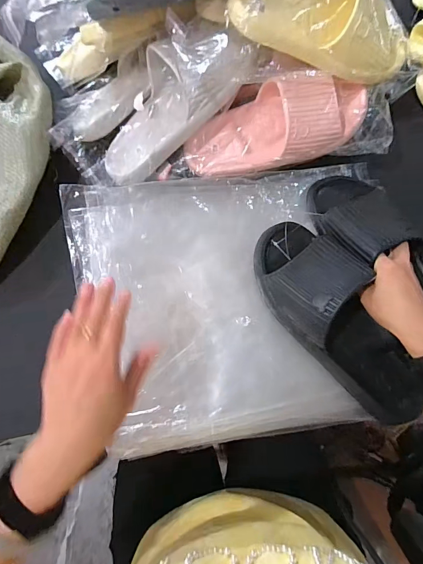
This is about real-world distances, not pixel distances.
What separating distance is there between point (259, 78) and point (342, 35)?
11.0cm

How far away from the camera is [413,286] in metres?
0.376

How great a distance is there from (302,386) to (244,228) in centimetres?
21.1

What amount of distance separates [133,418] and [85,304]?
0.133m

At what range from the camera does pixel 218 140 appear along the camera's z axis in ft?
1.676

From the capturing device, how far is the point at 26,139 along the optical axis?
1.528 feet

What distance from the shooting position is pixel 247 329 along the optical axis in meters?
0.424

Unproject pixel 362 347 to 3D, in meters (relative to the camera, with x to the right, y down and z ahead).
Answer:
(0.183, 0.079, 0.417)

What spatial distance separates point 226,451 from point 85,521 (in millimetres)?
733

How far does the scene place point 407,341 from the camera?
355mm

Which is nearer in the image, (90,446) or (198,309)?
(90,446)

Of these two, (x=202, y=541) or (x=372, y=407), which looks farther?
(x=372, y=407)

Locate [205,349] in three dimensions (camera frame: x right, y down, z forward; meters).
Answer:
(-0.007, 0.080, 0.412)

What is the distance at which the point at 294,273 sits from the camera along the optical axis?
1.349 ft

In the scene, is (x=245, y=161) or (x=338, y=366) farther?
(x=245, y=161)

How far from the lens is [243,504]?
0.429 m

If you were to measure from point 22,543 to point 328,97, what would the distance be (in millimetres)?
571

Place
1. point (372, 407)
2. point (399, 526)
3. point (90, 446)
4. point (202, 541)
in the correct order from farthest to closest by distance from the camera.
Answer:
1. point (399, 526)
2. point (372, 407)
3. point (202, 541)
4. point (90, 446)

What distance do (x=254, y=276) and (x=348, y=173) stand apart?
0.685 ft

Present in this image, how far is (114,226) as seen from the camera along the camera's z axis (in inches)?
16.94

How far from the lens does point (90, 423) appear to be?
0.943ft

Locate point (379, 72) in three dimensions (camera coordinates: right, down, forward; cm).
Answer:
(22.0, -27.2, 46.7)

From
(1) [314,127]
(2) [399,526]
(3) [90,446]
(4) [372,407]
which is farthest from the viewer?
(2) [399,526]
